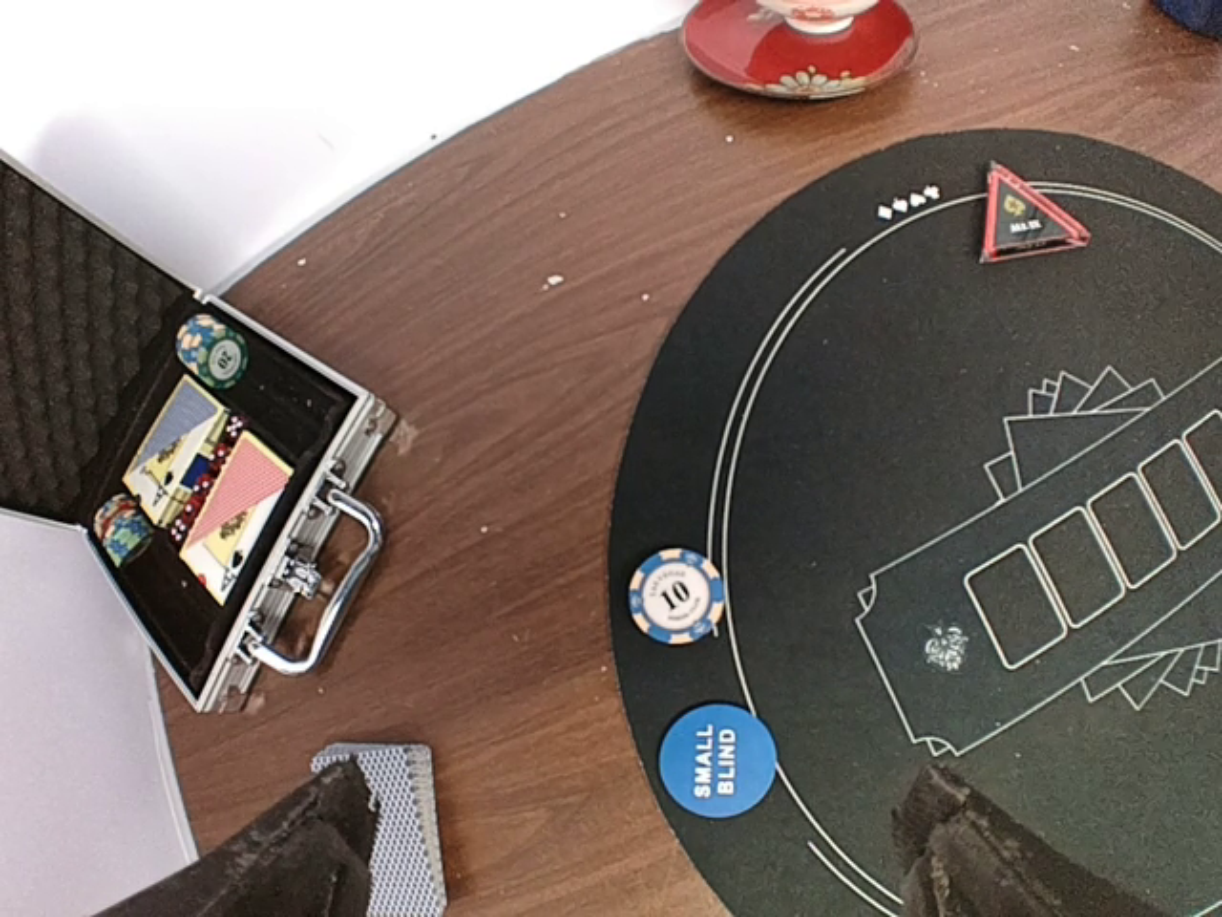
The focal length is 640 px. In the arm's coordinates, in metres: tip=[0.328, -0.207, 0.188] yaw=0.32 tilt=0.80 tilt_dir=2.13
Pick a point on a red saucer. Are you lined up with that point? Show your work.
Red saucer: at (736, 39)
Where the gripper would land, going straight down: (730, 743)
Error right in the image: about 0.037 m
Error up in the image: about 0.423 m
Image right, in the arm's axes = (cos(yaw), sin(yaw)) = (cos(0.32), sin(0.32)) = (0.949, 0.315)
Image up, in the arm's axes = (-sin(yaw), cos(yaw)) = (-0.315, 0.949)
Move = error right * image right + error up * image up = 0.037 * (0.949, 0.315) + 0.423 * (-0.315, 0.949) = (-0.098, 0.413) m
Goal = tip + move = (0.328, -0.207) + (-0.098, 0.413) = (0.230, 0.206) m
Distance to move = sqrt((-0.098)^2 + 0.413^2) = 0.424 m
Lined up (within 0.02 m)? 0.424 >= 0.02, so no
